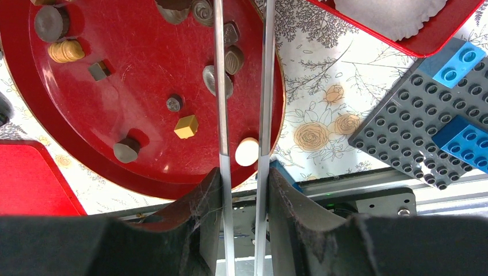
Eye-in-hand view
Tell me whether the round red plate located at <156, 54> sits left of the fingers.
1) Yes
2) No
1)

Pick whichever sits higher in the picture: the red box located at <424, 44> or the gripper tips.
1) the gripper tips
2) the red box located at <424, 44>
2)

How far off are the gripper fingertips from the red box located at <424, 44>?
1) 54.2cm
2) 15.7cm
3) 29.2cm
2)

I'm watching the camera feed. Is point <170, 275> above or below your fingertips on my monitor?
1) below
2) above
1)

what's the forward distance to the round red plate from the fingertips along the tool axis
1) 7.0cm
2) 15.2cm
2)

